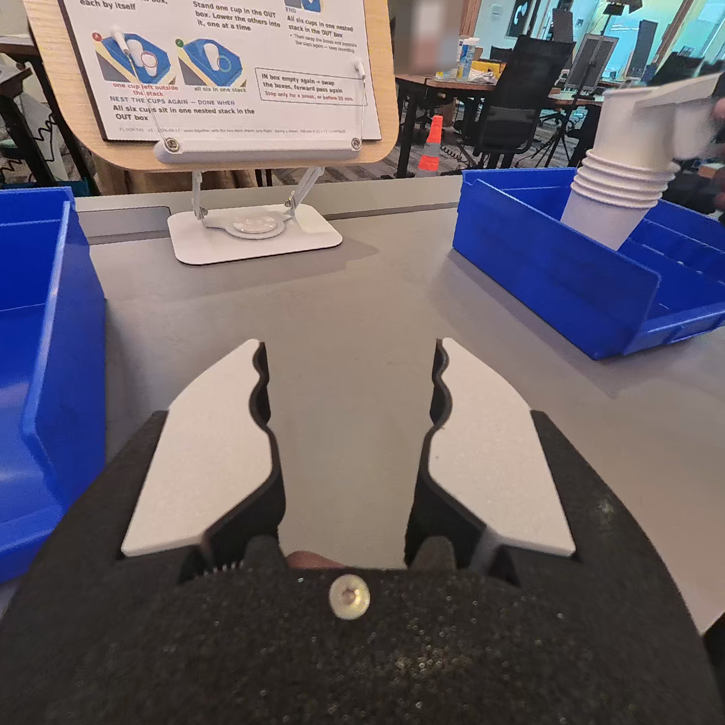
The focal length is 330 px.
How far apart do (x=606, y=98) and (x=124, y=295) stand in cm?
54.1

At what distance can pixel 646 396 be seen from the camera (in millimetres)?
318

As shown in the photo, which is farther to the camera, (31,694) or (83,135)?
(83,135)

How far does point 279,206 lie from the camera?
1.820 ft

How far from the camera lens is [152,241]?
44.1 cm

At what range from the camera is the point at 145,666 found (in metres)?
0.041

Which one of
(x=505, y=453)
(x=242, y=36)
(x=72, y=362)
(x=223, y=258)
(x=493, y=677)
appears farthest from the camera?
(x=223, y=258)

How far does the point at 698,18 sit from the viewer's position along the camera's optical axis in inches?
187.79

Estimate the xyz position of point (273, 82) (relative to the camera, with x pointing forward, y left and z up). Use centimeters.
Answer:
(34.1, 9.1, 28.4)

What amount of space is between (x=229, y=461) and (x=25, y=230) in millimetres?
354

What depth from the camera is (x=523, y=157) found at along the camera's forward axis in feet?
13.482

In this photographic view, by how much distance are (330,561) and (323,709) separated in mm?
168

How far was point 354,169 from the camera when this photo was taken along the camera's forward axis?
3.334 meters

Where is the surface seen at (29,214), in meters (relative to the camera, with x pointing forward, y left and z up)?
(0.278, 0.284, 0.125)

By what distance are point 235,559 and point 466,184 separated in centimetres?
49.2

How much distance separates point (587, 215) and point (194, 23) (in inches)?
17.41

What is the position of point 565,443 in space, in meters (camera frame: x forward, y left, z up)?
(0.081, -0.048, -0.019)

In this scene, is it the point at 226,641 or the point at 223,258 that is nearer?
the point at 226,641

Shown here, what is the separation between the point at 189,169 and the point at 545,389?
1.322ft

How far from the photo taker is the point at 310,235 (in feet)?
1.606

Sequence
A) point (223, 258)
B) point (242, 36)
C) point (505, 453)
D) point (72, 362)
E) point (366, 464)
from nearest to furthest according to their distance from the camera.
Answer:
point (505, 453), point (72, 362), point (366, 464), point (242, 36), point (223, 258)

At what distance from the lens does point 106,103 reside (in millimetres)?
284

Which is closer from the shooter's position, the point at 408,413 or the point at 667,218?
the point at 408,413
